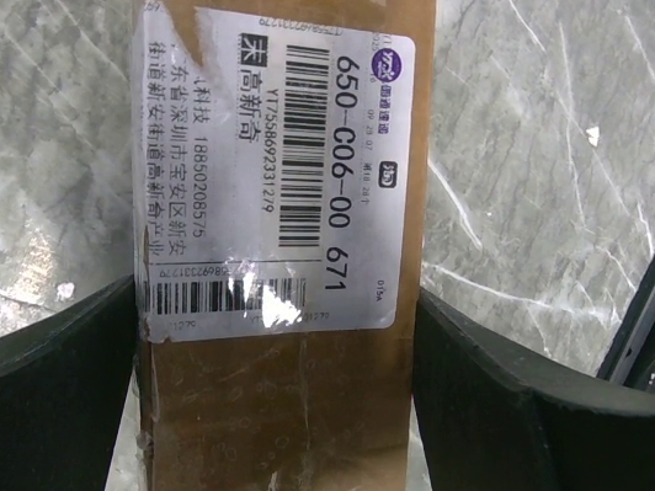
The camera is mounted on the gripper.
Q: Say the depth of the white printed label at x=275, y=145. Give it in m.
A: Depth: 0.112 m.
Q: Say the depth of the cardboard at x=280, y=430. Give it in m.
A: Depth: 0.122 m.
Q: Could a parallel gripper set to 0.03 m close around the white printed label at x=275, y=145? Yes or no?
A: No
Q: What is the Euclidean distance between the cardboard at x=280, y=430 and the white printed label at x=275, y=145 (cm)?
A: They're about 7.1 cm apart.
